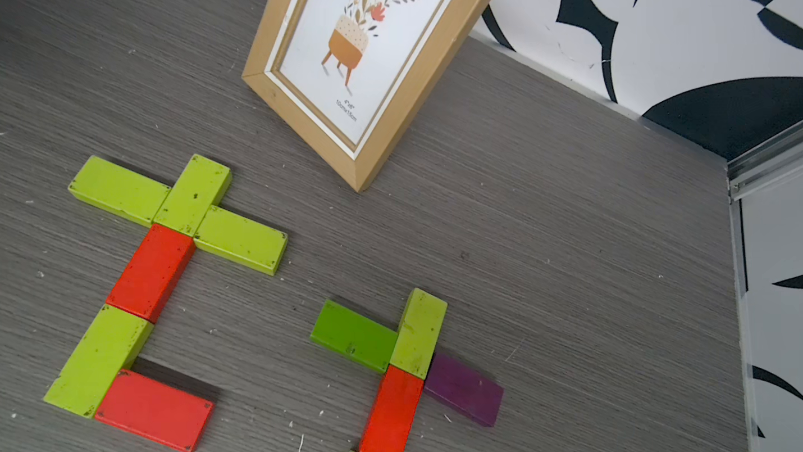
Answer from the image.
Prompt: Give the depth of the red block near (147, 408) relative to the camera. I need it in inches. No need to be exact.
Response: 9 in, roughly.

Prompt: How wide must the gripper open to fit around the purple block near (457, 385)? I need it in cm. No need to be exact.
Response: Just about 3 cm.

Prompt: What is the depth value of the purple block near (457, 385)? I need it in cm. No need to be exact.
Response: Approximately 28 cm.

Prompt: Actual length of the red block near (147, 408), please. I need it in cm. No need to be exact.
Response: It measures roughly 6 cm.

